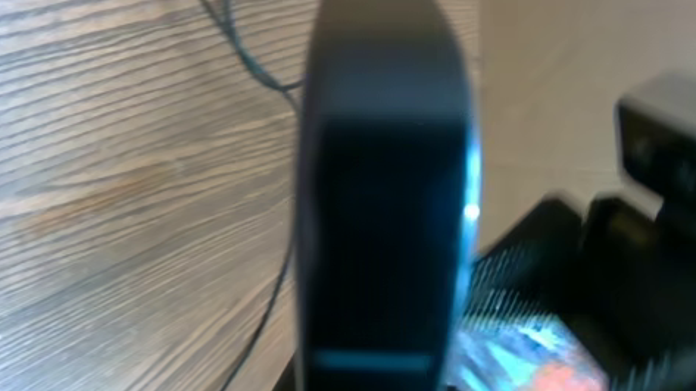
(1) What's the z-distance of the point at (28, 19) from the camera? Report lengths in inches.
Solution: About 11.3 in.
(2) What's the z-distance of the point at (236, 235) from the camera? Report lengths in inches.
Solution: About 17.9 in.
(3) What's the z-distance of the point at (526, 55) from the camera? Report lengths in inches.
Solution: About 36.1 in.
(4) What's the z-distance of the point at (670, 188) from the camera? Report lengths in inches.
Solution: About 6.7 in.
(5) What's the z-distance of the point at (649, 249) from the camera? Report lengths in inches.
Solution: About 7.8 in.
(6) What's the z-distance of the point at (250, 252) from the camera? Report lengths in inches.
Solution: About 18.7 in.
